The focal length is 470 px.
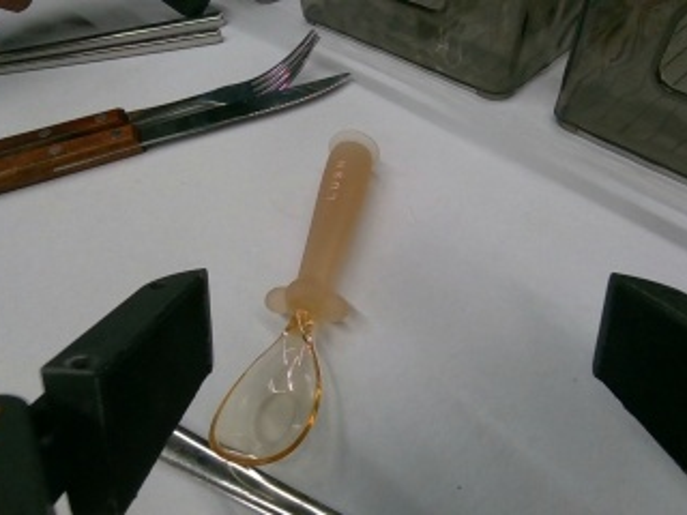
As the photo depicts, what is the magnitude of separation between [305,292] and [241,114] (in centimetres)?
11.5

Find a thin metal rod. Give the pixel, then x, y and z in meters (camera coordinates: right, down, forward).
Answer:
(232, 477), at (-0.029, 0.059, 0.125)

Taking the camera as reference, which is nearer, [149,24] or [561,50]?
[561,50]

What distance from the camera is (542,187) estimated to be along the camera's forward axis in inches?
7.05

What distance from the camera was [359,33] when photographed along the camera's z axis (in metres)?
0.256

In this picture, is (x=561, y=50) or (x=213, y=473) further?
(x=561, y=50)

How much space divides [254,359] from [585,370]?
0.099 m

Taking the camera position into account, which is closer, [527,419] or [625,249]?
[527,419]

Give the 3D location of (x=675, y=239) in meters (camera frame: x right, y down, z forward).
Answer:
(0.115, -0.006, 0.158)

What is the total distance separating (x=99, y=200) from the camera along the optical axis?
20.6 centimetres

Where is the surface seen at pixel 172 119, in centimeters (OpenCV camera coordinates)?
(-8.3, -6.8, 22.9)

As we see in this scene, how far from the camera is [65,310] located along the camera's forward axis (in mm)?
169

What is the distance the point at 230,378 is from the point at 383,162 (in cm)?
10.9

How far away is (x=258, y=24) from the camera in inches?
11.59

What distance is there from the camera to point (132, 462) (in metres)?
0.067

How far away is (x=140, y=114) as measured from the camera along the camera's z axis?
233mm

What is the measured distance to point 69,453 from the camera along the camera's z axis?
0.203 feet

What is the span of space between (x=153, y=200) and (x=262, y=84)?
0.086 m

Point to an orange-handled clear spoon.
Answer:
(316, 280)
